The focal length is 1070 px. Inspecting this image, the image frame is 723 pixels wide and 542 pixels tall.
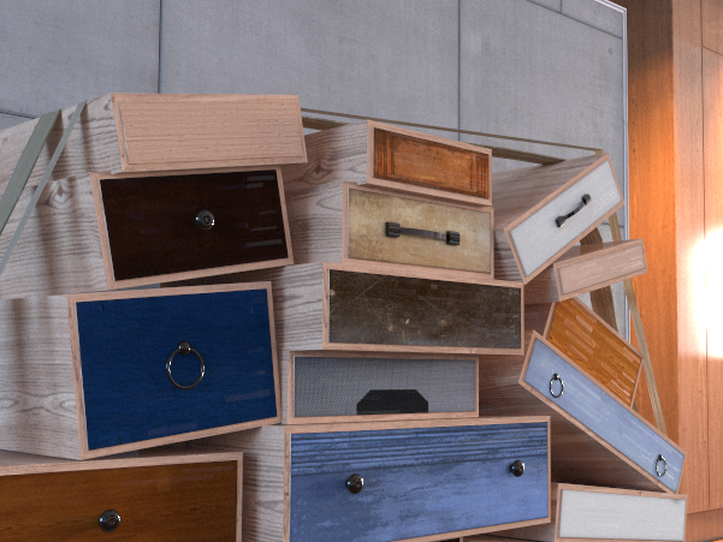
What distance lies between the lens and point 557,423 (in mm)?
2351

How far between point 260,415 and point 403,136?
22.3 inches

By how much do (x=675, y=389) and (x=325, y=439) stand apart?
3325mm

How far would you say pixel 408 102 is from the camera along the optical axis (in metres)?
3.09

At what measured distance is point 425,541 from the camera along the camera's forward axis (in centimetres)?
199

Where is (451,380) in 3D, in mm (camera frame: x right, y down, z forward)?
(181, 220, 2131)

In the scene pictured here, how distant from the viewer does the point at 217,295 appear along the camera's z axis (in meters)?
1.80

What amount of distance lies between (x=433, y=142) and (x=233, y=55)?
0.86 meters

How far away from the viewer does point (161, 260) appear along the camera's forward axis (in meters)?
1.75

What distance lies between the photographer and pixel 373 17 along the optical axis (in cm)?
302

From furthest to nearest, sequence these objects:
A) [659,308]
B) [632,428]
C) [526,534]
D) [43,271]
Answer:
[659,308], [632,428], [526,534], [43,271]

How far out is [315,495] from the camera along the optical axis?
72.1 inches

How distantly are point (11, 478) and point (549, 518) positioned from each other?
1.14m

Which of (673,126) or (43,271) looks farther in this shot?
(673,126)

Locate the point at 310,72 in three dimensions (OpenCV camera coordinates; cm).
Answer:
(-13, -52, 286)

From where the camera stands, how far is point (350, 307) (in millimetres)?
1859

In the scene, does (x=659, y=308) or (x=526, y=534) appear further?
(x=659, y=308)

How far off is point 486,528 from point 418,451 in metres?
0.25

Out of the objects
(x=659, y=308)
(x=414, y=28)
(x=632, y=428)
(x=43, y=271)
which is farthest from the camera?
(x=659, y=308)

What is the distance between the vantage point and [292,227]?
6.58 ft

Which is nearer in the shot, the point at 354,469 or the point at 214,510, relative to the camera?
the point at 214,510

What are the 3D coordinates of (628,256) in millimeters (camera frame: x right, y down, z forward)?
(618, -34, 2422)

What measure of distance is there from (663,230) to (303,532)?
3524mm
